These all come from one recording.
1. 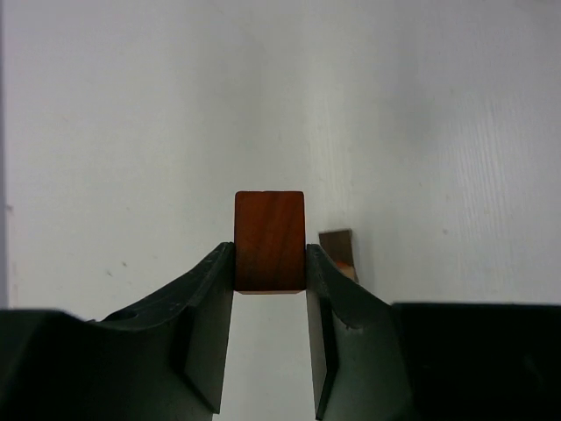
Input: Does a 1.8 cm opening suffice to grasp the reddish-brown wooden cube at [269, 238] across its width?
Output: no
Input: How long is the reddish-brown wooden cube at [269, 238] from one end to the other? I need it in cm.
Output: ~4.4 cm
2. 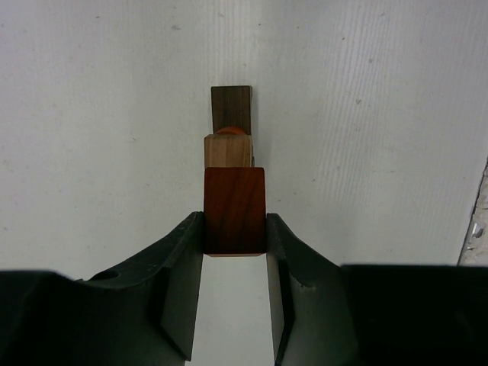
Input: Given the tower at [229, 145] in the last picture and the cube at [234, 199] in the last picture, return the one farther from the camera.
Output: the tower
